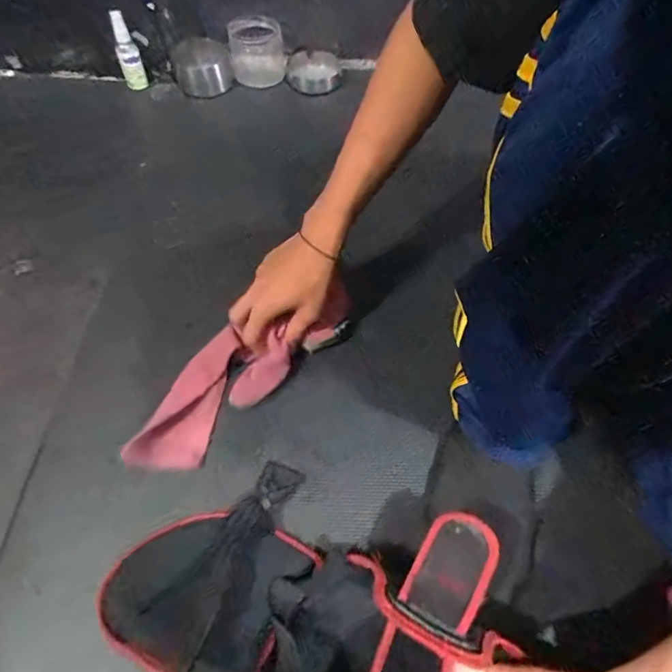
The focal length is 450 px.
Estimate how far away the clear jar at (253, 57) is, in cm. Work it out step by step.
Edge pixels: (257, 15), (257, 90)
Physical size ≈ 13.3 cm
Size in pixels = 90 − 15 = 75 px
Distance = focal length × physical size ÷ size in pixels = 450 × 13.3 ÷ 75 = 79.8 cm
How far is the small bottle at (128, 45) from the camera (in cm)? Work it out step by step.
Edge pixels: (112, 9), (140, 91)
Physical size ≈ 14.5 cm
Size in pixels = √((140 − 112)² + (91 − 9)²) = 87 px
Distance = focal length × physical size ÷ size in pixels = 450 × 14.5 ÷ 87 = 75.0 cm
